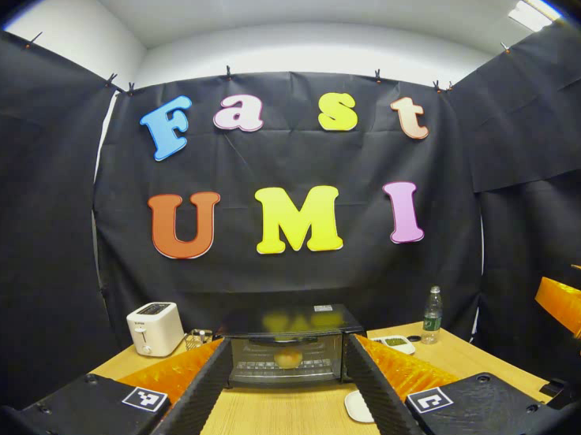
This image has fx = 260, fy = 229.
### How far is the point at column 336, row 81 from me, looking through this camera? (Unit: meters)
1.119 meters

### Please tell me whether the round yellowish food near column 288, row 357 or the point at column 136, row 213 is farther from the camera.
the point at column 136, row 213

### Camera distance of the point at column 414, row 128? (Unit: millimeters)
1054 millimeters

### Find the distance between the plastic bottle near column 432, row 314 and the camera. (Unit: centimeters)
59.7 centimeters

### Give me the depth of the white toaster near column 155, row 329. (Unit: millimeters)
573 millimeters

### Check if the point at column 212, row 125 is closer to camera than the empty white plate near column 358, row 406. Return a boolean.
false

